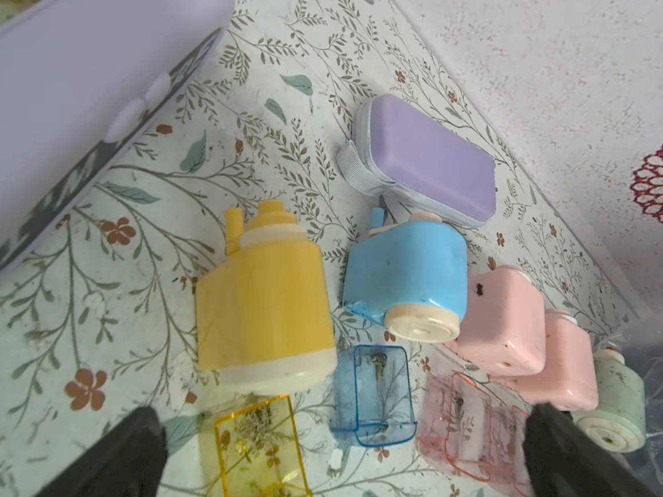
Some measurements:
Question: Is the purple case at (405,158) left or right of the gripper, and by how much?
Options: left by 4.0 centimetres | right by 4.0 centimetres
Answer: right by 4.0 centimetres

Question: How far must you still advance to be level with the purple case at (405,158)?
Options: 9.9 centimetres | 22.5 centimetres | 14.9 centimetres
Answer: 22.5 centimetres

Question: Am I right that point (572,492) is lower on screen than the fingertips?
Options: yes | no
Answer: yes

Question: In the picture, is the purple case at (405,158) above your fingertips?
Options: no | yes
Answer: yes

